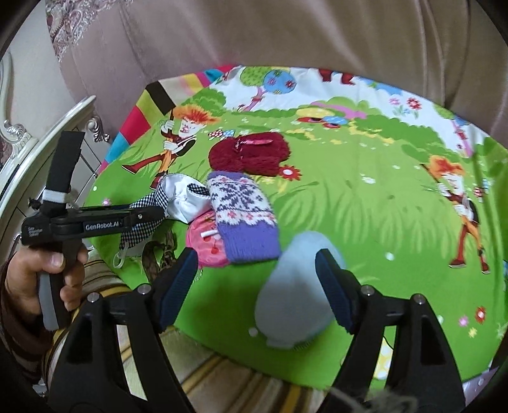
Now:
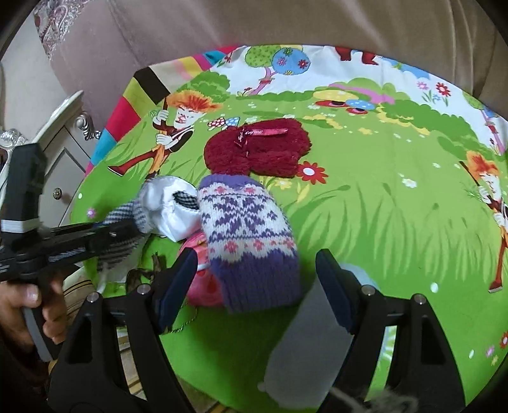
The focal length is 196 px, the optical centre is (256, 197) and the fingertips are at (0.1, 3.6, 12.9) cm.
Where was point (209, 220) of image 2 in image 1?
[217, 197]
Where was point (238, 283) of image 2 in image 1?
[237, 239]
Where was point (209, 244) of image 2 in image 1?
[216, 213]
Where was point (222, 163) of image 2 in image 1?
[223, 164]
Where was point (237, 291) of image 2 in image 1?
[235, 245]
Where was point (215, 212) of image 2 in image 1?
[221, 192]
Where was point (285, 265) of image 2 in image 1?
[269, 231]
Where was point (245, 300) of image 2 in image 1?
[241, 252]
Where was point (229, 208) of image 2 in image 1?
[230, 190]
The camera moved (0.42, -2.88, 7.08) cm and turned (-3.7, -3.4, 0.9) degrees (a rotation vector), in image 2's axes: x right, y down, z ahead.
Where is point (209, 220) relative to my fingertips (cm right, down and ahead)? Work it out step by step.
Same point in image 1: (217, 197)
Lens distortion: small
Without the rotation = (217, 197) rotated by (3.7, 3.4, -0.9) degrees = (229, 185)
Shift in y = 185 - 220 = -35 px
Pixels from centre = 185 - 197 = -12 px
Depth = (focal length × move down - pixels from centre × move ahead) / shift = (196 × (-2.88) - (-12) × 7.08) / (-35) = (-564.48 - (-84.96)) / (-35) = -479.52 / (-35) = 13.7 cm
Right of the camera = (x - centre x) × depth / focal length = (209 - 256) × 13.7 / 196 = -3.3 cm
Down from the camera = (y - centre y) × depth / focal length = (220 - 197) × 13.7 / 196 = 1.6 cm
From the fingertips = (right, down, depth) - fingertips = (-3.3, 1.6, 13.7) - (0.1, 3.6, 12.9) = (-3.4, -2.0, 0.8) cm
Between the fingers? maybe
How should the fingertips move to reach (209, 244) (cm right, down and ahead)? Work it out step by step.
Same point in image 1: (216, 213)
Lens distortion: small
Without the rotation = (216, 213) rotated by (3.7, 3.4, -0.9) degrees = (228, 201)
Shift in y = 201 - 244 = -43 px
Pixels from centre = 201 - 197 = 4 px
Depth = (focal length × move down - pixels from centre × move ahead) / shift = (196 × (-2.88) - 4 × 7.08) / (-43) = (-564.48 - 28.32) / (-43) = -592.8 / (-43) = 13.8 cm
Right of the camera ≈ -3.5 cm
Down from the camera ≈ 3.5 cm
From the fingertips = (right, down, depth) - fingertips = (-3.5, 3.5, 13.8) - (0.1, 3.6, 12.9) = (-3.6, -0.1, 0.9) cm
Between the fingers? maybe
